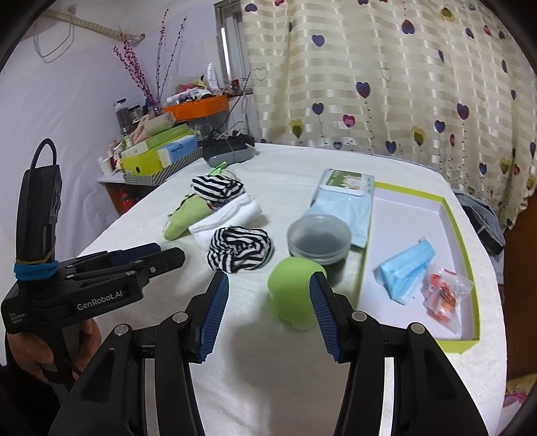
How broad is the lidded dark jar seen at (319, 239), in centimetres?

Just about 6.9 cm.

